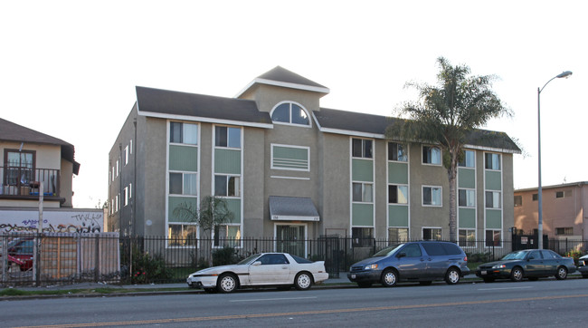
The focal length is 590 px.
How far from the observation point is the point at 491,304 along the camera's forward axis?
42.5 feet

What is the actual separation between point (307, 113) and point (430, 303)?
21860 mm

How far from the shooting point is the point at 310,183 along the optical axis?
33.9 metres

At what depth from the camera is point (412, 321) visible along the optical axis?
10.4 metres

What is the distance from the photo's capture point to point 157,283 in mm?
21250

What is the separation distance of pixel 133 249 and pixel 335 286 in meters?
7.40

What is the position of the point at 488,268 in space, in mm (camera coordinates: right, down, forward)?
(7578, 4062, 22906)

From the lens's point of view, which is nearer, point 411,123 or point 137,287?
point 137,287

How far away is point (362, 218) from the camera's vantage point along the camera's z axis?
1372 inches

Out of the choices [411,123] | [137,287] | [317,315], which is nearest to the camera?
[317,315]

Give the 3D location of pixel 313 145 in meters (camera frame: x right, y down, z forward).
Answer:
(1.13, -1.07, 34.12)

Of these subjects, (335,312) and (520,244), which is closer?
(335,312)

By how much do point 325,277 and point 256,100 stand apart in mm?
16004

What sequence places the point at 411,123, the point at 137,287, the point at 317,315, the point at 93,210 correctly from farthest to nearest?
the point at 411,123 > the point at 93,210 > the point at 137,287 > the point at 317,315

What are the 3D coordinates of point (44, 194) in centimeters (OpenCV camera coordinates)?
(-1166, 142, 2758)

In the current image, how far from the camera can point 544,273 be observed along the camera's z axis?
23.3 m

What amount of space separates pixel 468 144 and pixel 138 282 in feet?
80.8

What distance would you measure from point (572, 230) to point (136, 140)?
32.7 meters

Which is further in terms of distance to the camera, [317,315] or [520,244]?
[520,244]

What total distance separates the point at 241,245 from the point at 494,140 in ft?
56.6

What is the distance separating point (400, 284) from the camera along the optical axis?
2166 cm

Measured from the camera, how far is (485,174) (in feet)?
131

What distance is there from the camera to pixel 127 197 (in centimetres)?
3528
